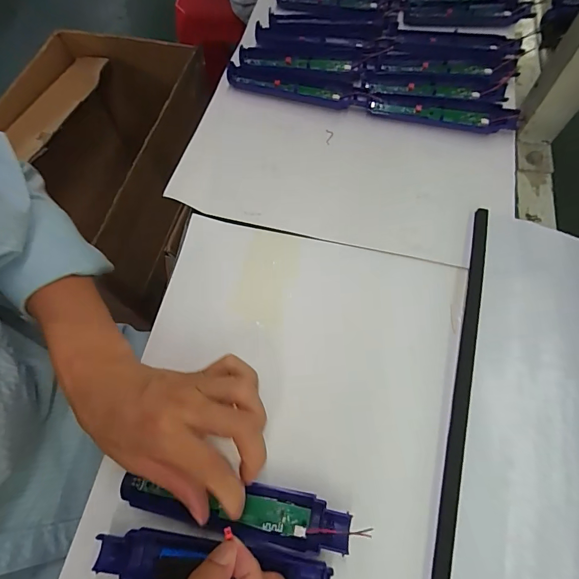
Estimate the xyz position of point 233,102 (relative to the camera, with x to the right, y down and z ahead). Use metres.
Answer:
(-0.070, -0.232, 0.460)

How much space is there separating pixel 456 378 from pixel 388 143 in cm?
27.4

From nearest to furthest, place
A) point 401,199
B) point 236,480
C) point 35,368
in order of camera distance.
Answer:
1. point 236,480
2. point 35,368
3. point 401,199

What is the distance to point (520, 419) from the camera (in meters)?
0.326

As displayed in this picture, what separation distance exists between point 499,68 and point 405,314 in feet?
1.172

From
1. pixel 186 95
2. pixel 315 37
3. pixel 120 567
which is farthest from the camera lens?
pixel 186 95

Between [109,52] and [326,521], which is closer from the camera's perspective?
[326,521]

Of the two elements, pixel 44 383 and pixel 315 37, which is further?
pixel 315 37

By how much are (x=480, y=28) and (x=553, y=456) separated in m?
0.560

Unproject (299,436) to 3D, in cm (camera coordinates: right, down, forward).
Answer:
(1.0, 13.7, 34.7)

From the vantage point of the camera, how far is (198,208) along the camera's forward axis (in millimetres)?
390

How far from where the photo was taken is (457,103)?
452mm

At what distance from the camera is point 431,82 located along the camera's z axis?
0.466 m

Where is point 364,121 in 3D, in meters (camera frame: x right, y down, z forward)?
(0.092, -0.204, 0.452)

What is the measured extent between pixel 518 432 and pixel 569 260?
0.182 meters

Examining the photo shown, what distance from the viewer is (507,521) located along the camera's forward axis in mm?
294

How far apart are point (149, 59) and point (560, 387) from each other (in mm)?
1081

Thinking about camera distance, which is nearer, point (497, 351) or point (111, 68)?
point (497, 351)

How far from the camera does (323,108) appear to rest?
456 mm

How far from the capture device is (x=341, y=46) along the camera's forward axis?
0.492 m

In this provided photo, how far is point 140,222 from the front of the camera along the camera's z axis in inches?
32.04

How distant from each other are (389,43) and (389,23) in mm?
52

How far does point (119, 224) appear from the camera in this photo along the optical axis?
80.6 cm
